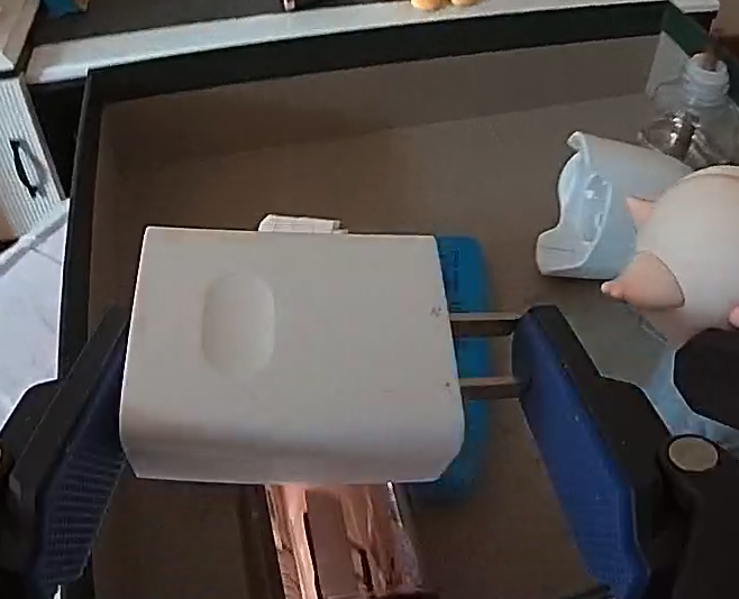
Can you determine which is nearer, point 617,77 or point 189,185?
point 189,185

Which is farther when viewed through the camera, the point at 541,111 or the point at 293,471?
the point at 541,111

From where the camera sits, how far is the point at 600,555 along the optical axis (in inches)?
3.21

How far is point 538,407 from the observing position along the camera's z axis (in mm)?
110

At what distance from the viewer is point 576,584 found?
0.189m

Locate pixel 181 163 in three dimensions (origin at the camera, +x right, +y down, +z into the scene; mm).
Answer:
(-84, -59, 297)

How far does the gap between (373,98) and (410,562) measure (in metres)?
0.209

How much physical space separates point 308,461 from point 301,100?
0.225 meters

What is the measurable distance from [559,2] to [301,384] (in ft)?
3.619

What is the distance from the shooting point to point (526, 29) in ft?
0.967

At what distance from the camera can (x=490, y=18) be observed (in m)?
0.287

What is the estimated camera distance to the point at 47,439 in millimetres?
81

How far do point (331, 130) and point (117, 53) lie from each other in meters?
0.758

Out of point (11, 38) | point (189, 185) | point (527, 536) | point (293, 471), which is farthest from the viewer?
point (11, 38)

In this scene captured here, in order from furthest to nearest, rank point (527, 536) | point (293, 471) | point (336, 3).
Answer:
point (336, 3)
point (527, 536)
point (293, 471)

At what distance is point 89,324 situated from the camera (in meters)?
0.198

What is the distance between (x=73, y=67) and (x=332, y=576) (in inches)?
37.45

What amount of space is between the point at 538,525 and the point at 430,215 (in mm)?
138

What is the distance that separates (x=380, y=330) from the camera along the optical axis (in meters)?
0.103

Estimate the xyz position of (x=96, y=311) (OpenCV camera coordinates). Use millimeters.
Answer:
(-85, 6, 206)

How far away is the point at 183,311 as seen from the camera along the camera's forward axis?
3.91 inches

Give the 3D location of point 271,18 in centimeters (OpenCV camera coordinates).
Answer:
(-14.8, -42.0, 97.3)

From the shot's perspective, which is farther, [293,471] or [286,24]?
[286,24]
